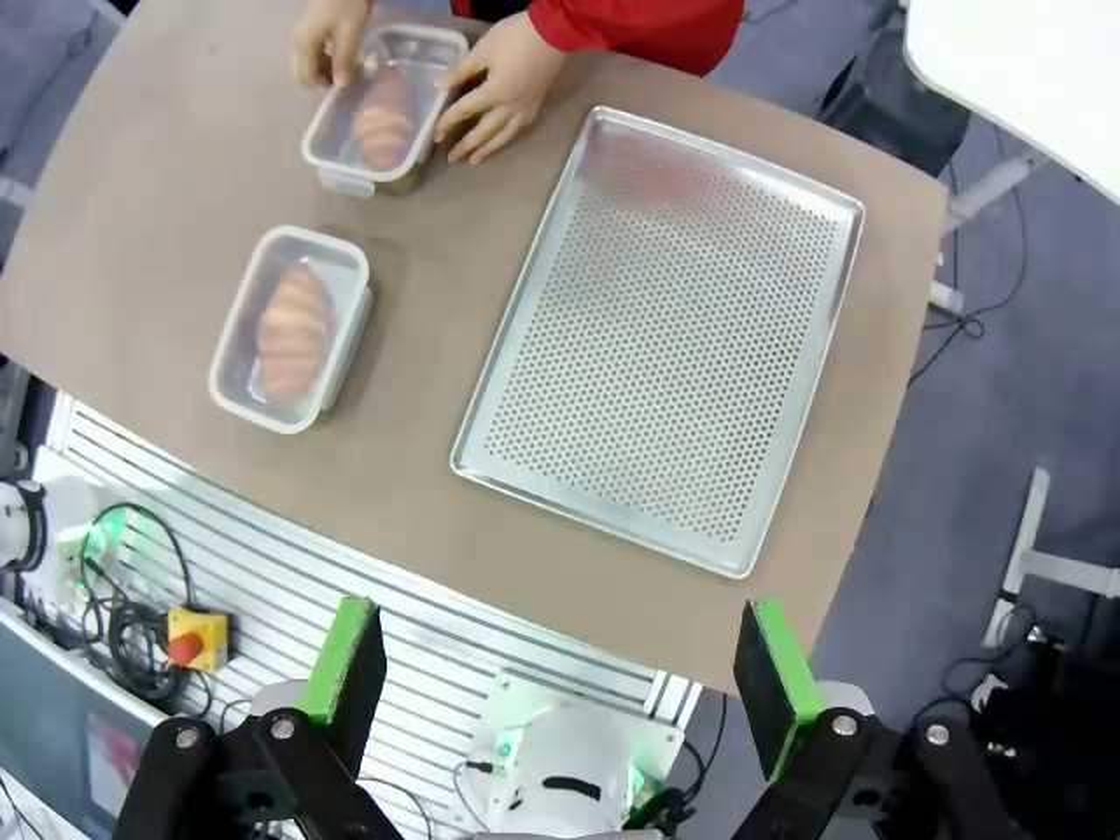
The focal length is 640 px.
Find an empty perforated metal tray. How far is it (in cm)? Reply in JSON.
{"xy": [669, 335], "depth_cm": 60.0}
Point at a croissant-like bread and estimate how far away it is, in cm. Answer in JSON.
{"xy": [294, 319], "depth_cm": 58.5}
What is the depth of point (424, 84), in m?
0.629
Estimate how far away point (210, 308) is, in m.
0.635
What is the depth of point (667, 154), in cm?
60.8
